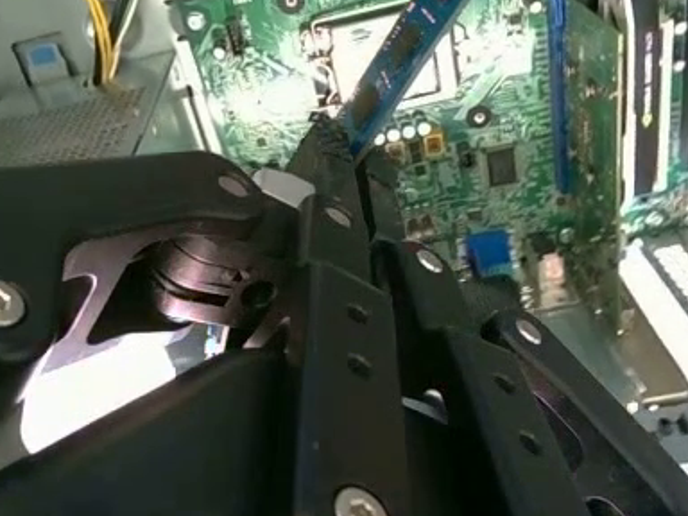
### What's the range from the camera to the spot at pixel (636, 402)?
That's 30.4cm.

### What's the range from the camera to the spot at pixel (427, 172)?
That's 35.9cm.

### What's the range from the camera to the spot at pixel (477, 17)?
That's 31.4cm.

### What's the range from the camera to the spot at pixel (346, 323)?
That's 9.0cm.

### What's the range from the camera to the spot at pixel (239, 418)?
That's 7.7cm.

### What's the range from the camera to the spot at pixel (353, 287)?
That's 9.8cm.

